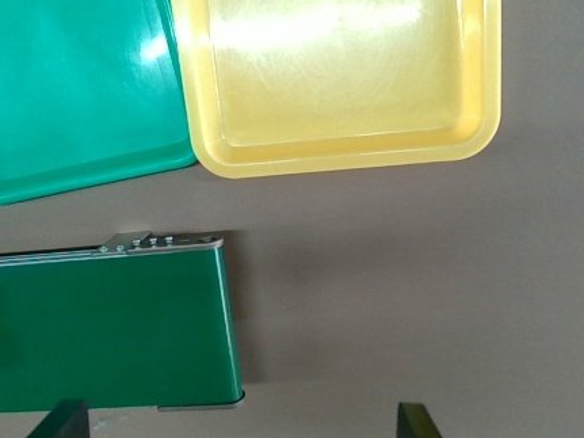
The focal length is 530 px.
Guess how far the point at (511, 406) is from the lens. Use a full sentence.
The distance from the camera to the point at (511, 406) is 53.7 cm.
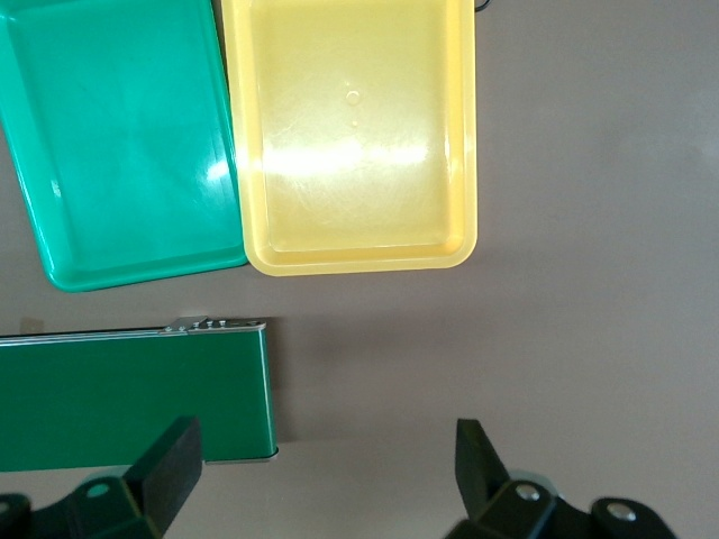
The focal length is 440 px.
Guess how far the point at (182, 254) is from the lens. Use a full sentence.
The distance from the camera to the point at (182, 254) is 52.1 cm.
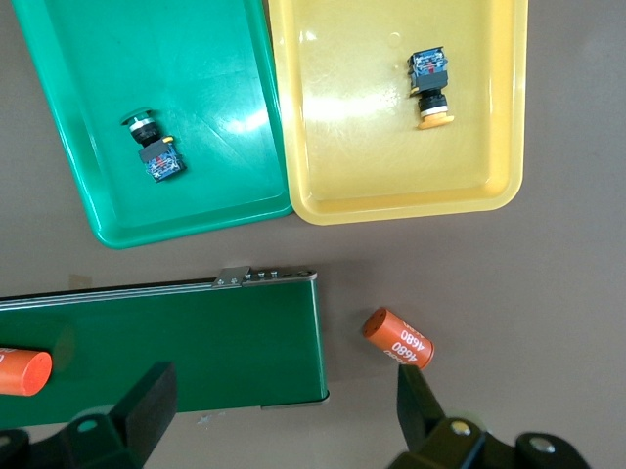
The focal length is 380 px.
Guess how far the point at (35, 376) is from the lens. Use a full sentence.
The distance from the camera to the point at (35, 376) is 41.5 cm.
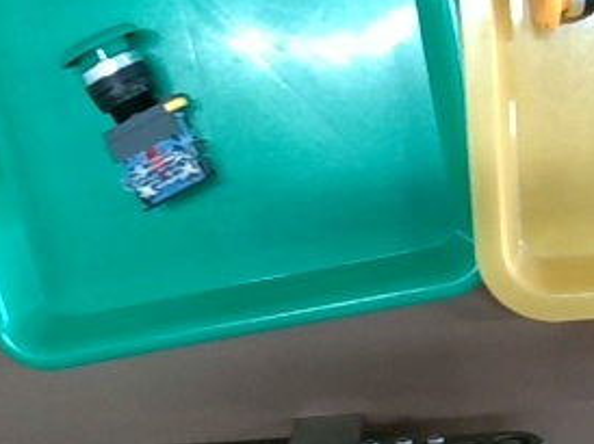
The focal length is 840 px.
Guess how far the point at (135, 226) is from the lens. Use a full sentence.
The distance from the camera to the point at (135, 226) is 42.6 cm.
